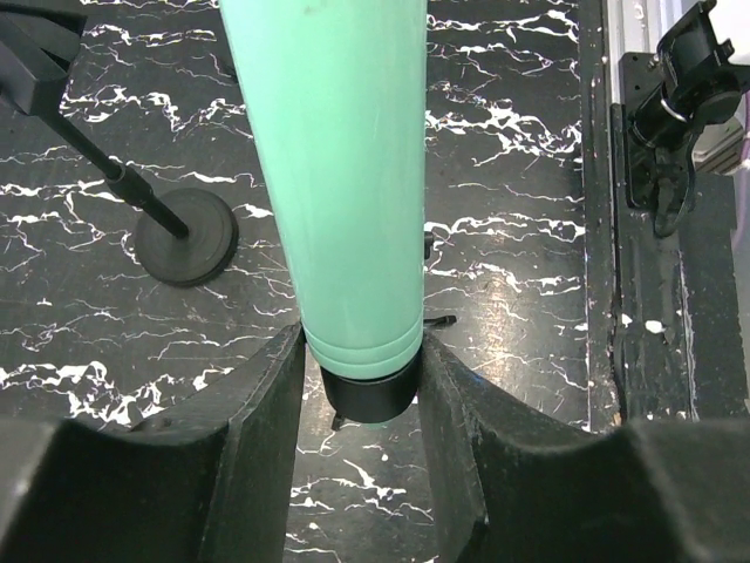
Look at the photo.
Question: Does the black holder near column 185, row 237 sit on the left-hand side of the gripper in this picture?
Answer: Yes

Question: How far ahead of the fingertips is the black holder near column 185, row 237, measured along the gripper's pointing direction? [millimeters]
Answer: 265

